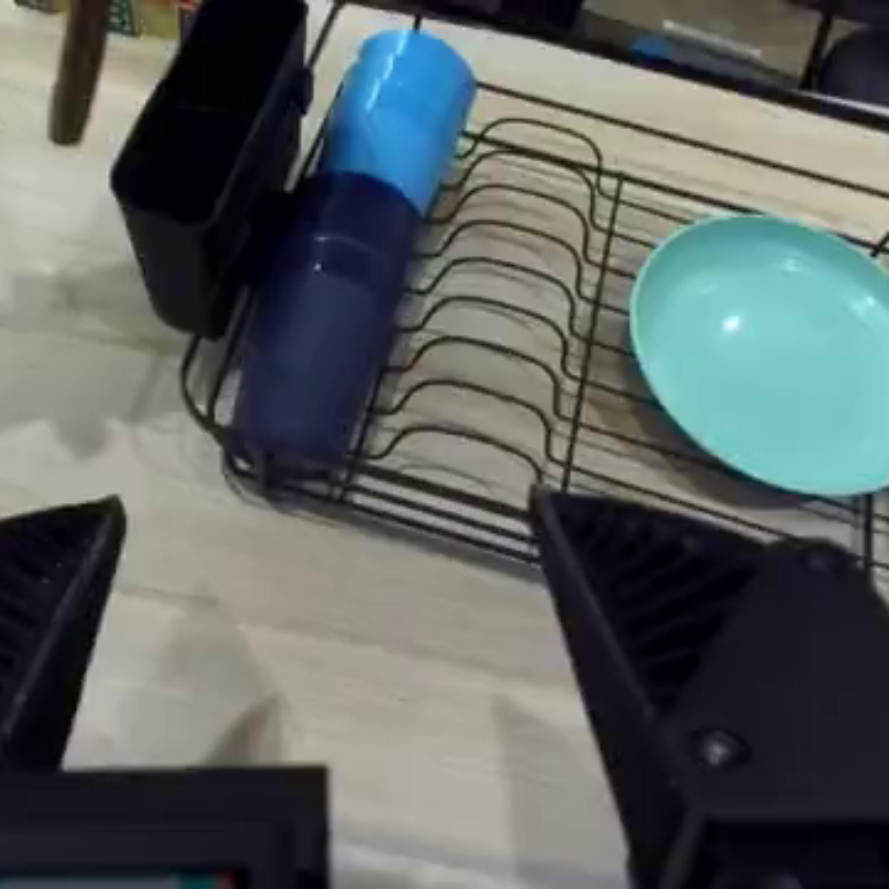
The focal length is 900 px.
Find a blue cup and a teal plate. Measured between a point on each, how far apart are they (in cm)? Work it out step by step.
Blue cup: at (383, 112), depth ≈ 47.6 cm
Teal plate: at (791, 351), depth ≈ 51.3 cm
Offset in the image plane ≈ 26.5 cm
Depth offset = 51.3 - 47.6 = 3.7 cm
Distance = √(offset in the image plane² + depth offset²) = √(26.5² + 3.7²) = 26.8 cm
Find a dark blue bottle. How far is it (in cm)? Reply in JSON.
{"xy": [317, 324], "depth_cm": 42.2}
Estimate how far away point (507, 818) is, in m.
0.41
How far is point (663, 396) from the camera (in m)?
0.47
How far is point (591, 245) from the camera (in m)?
0.56
